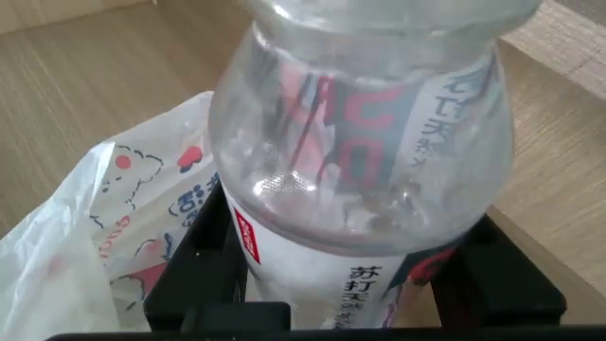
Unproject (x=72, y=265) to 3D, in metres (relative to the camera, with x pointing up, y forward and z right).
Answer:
(-0.066, 0.210, -0.157)

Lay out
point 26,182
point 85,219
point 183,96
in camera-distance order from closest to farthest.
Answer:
1. point 85,219
2. point 26,182
3. point 183,96

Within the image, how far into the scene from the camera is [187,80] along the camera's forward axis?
445 mm

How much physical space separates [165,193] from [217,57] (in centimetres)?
27.3

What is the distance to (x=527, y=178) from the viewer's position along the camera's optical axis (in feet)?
1.126

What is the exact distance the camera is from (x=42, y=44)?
451 millimetres

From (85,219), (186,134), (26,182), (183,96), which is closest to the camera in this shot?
(85,219)

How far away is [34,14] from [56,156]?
0.248m

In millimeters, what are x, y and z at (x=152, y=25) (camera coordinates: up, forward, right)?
(235, 507, -246)

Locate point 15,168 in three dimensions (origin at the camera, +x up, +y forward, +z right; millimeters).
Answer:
(1, 338, -315)

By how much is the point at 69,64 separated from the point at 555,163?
2.005ft

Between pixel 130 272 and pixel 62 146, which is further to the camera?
pixel 62 146

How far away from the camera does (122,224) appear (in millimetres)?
267

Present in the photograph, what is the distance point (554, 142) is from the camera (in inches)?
12.05

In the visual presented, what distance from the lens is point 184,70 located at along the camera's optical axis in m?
0.455

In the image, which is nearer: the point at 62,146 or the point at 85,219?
the point at 85,219

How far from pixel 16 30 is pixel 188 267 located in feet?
1.884

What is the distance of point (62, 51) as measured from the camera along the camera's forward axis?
0.448 m

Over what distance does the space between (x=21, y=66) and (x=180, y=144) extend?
0.345m

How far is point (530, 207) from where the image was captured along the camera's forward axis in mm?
358

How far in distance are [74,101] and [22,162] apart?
9.9 cm

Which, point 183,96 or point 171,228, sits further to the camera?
point 183,96

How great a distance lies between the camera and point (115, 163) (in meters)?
0.227
